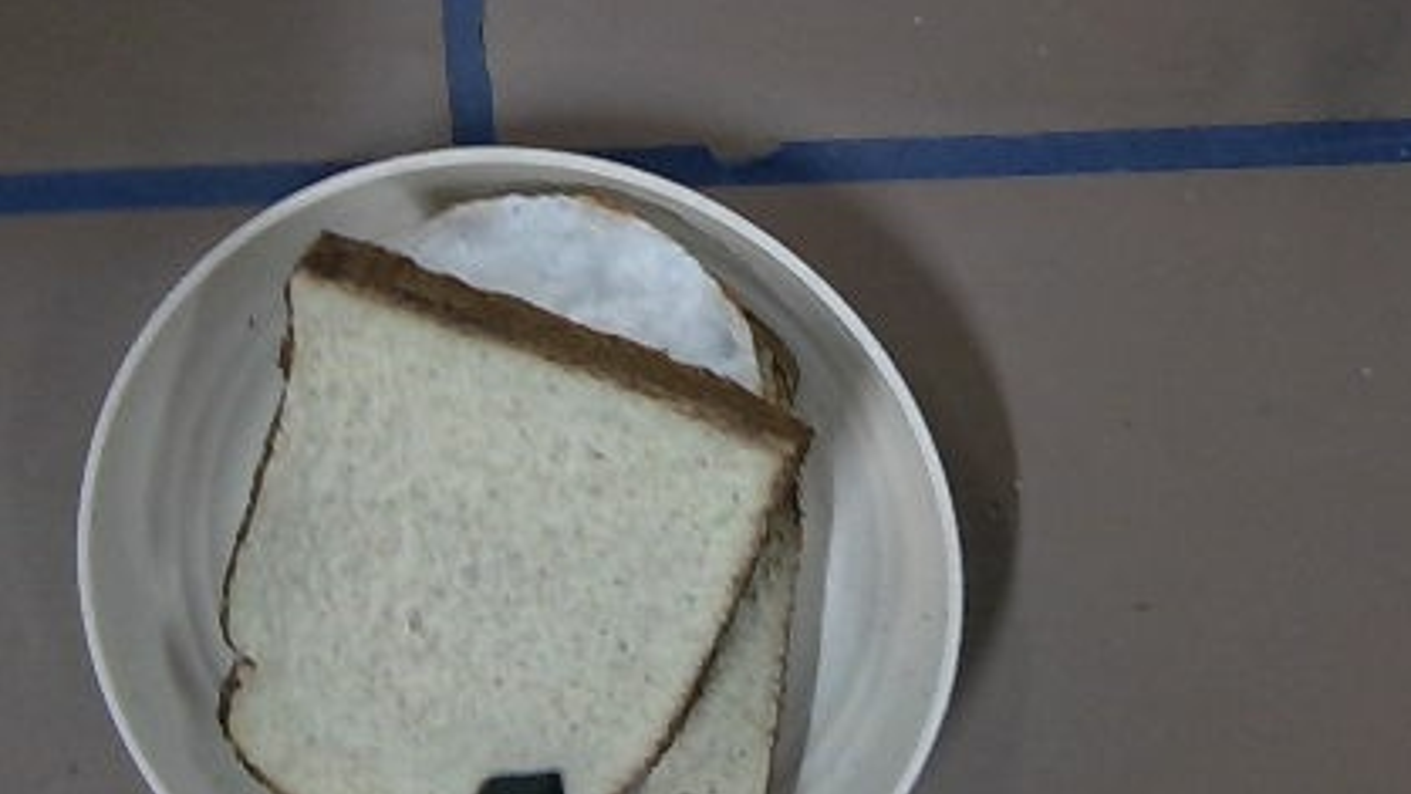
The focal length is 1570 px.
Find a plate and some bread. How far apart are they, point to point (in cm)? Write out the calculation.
Plate: pixel (190, 400), depth: about 35.7 cm
Bread: pixel (504, 522), depth: about 33.1 cm
Difference in the image plane: about 8.2 cm
Depth difference = 35.7 - 33.1 = 2.6 cm
Total distance = sqrt(difference in the image plane^2 + depth difference^2) = sqrt(8.2^2 + 2.6^2) = 8.6 cm
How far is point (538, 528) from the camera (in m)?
0.331
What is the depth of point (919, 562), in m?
0.355
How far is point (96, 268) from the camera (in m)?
0.371
